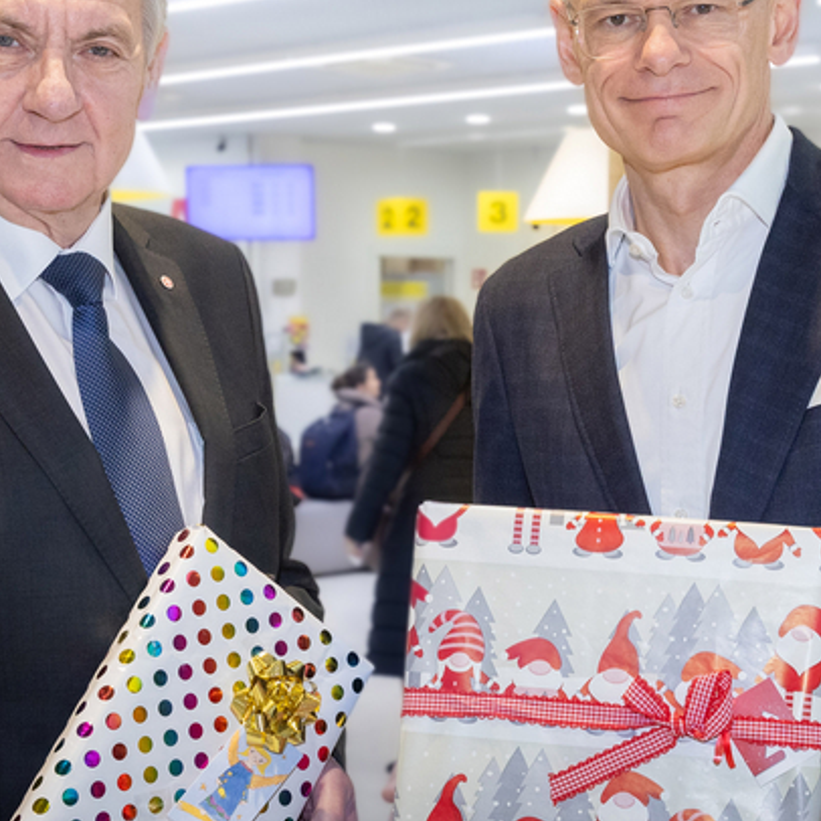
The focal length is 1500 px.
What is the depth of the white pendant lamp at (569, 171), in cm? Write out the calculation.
Edges: (588, 126), (540, 226)
Real span: about 35.2 cm
Apparent span = sqrt((588 - 540)^2 + (226 - 126)^2) = 111 px
Depth = focal length * real span / apparent span = 1500 * 35.2 / 111 = 475.7 cm
